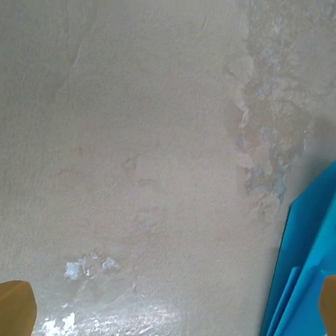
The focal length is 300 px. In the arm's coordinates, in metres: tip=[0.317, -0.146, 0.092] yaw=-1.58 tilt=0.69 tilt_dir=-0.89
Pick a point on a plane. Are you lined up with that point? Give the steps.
Plane: pixel (335, 245)
Spot straight below the gripper: (97, 241)
Gap right in the image ≈ 0.194 m
Gap up in the image ≈ -0.023 m
Image right, in the arm's axes = (cos(yaw), sin(yaw)) = (cos(-1.58), sin(-1.58)) = (-0.009, -1.000)
Image up, in the arm's axes = (-sin(yaw), cos(yaw)) = (1.000, -0.009)
Move = gap right × image right + gap up × image up = 0.194 × (-0.009, -1.000) + (-0.023) × (1.000, -0.009) = (-0.025, -0.194) m
New position = tip + move = (0.317, -0.146) + (-0.025, -0.194) = (0.292, -0.340) m
Distance to move = √((-0.025)² + (-0.194)²) = 0.196 m
Lined up (within 0.02 m)? 0.196 ≥ 0.02, so no
